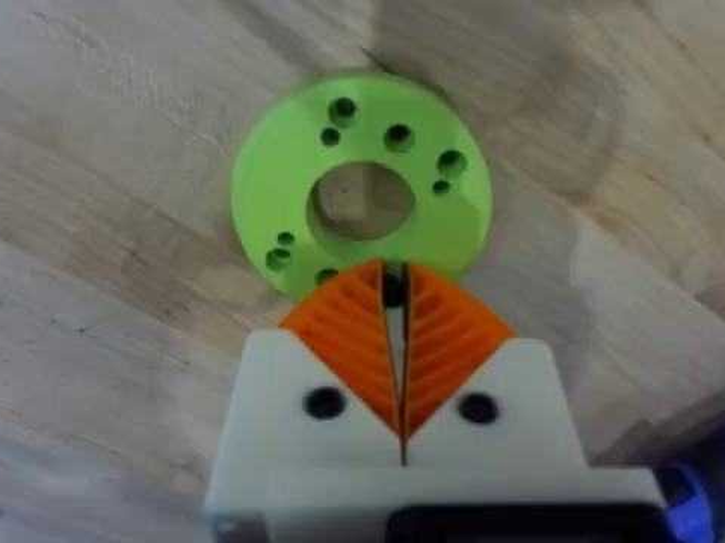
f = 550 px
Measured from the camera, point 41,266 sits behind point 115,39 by 4.2 centimeters.
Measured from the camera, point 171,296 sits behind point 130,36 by 4.8 centimeters.
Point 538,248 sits 21.5 centimeters from the camera.
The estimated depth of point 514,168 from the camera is 19.9 centimeters.
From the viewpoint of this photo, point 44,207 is 21.1 centimeters away.
